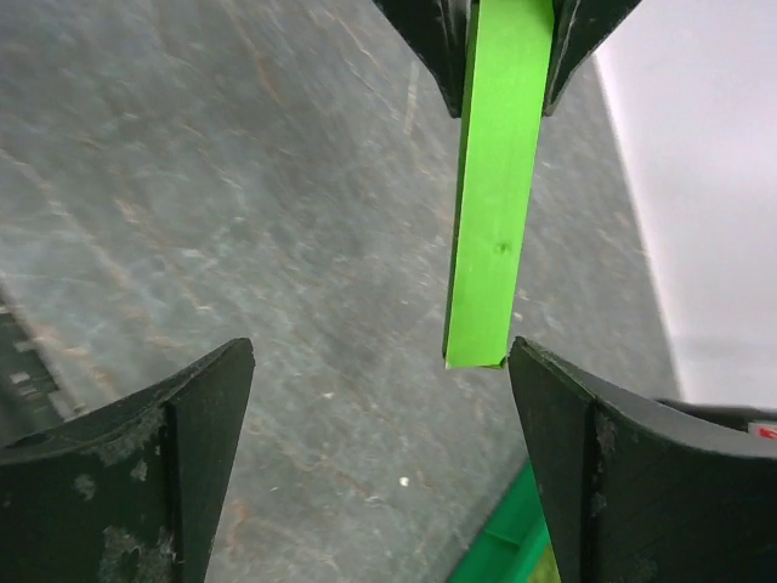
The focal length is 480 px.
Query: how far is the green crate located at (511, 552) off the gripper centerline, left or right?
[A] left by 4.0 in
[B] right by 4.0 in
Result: B
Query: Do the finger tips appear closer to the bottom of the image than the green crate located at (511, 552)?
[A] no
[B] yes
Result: A
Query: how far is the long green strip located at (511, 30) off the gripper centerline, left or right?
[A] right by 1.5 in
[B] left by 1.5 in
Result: A
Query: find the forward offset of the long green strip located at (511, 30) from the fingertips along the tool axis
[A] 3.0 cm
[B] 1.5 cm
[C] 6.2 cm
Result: C
